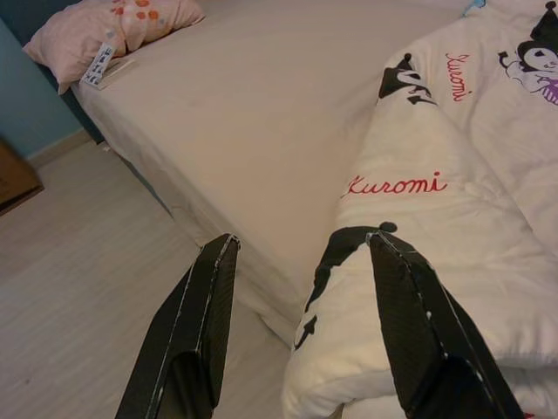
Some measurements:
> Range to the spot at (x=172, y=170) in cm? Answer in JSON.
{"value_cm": 75.0}
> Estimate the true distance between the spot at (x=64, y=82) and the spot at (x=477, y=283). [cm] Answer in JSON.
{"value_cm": 132.0}
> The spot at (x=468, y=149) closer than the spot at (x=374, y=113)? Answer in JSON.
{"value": true}
